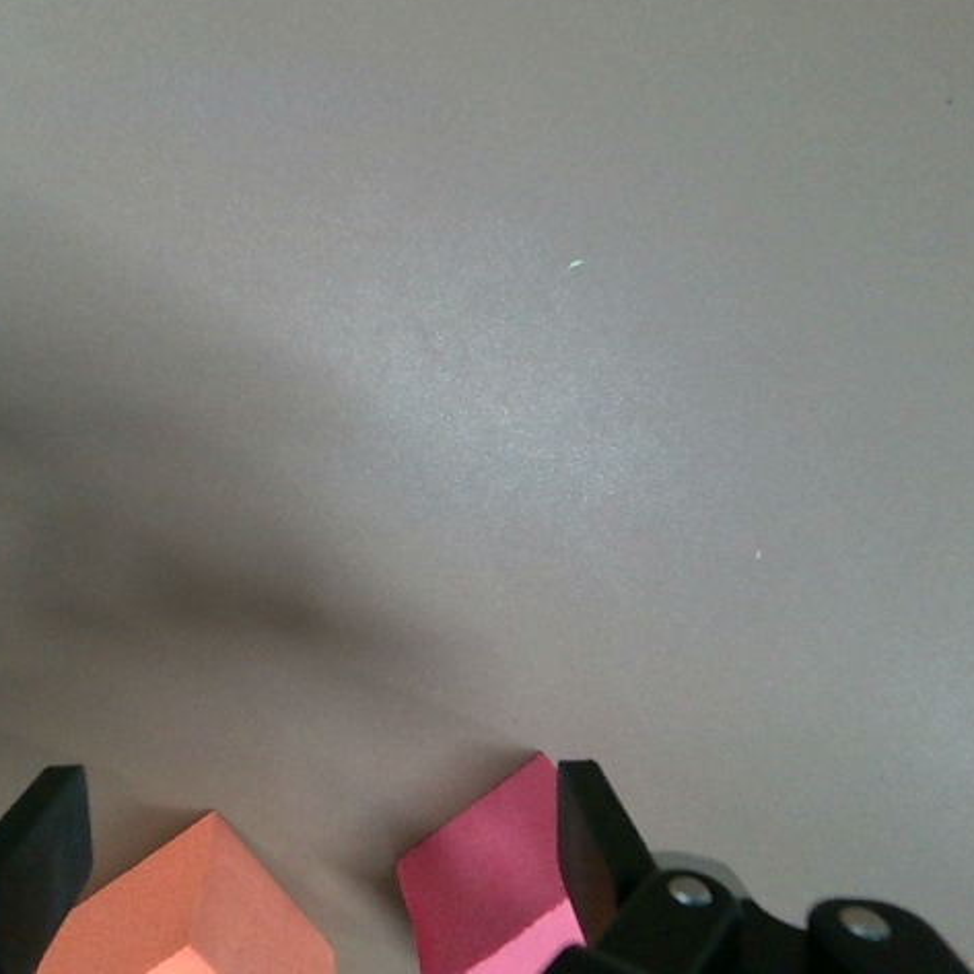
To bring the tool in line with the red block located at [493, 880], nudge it right.
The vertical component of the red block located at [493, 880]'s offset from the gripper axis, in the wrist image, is 5.2 cm down.
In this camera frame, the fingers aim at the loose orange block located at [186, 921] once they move down.
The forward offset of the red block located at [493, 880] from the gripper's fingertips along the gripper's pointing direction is 4.3 cm.
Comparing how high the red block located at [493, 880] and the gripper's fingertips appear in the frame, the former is lower.
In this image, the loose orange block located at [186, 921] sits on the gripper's left.
